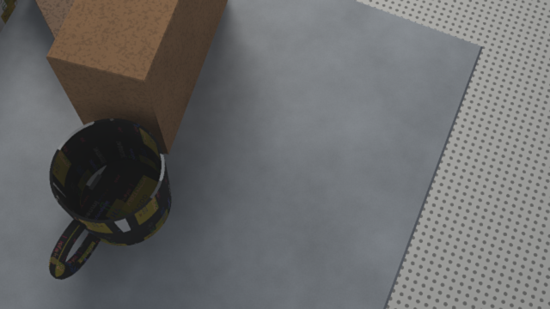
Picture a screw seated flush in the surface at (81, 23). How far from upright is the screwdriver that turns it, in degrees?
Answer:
0
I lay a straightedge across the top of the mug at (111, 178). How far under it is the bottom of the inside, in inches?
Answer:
2.3
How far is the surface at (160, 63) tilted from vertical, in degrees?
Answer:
0
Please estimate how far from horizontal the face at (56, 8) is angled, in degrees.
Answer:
0
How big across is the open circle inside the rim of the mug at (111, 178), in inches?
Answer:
2.8
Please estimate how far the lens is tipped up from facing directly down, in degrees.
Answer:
25
